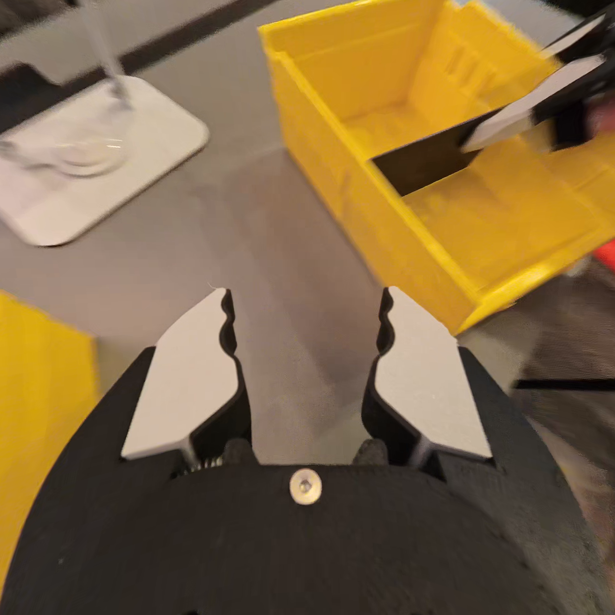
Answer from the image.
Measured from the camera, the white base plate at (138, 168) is 11 inches away.
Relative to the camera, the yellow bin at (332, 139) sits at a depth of 8 inches.
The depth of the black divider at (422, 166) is 10 inches.
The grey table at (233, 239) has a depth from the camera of 11 inches.
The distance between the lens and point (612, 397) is 36 inches.
